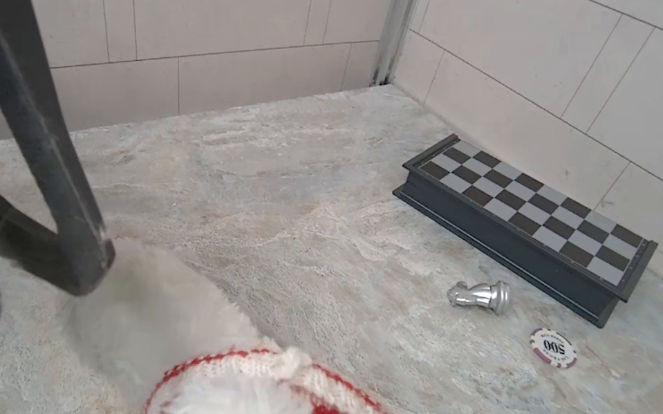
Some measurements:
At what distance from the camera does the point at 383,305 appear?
Around 44.4 cm.
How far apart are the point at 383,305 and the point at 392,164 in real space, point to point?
Around 24.3 cm.
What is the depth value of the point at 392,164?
Around 64.3 cm.
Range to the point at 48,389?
Around 29.8 cm.
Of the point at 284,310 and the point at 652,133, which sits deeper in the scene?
The point at 652,133.
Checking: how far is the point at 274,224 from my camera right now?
Around 49.4 cm.
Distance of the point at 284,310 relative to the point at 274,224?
Around 11.1 cm.
